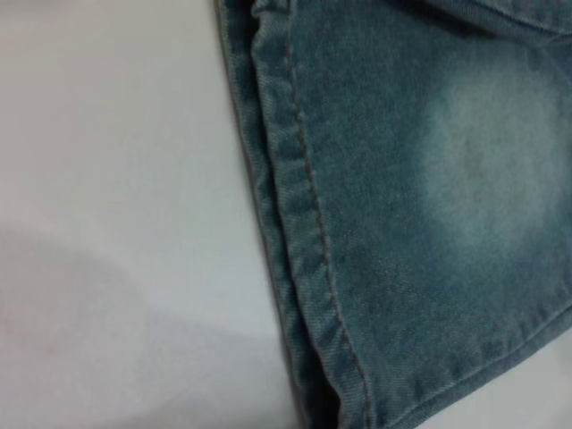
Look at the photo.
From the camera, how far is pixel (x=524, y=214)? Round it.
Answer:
30 centimetres.
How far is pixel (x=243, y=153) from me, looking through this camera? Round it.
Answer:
17 centimetres.
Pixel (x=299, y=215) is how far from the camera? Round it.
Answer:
18 centimetres.
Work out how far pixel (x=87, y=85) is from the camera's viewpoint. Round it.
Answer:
14 centimetres.
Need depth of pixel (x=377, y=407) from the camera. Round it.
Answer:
20 centimetres.
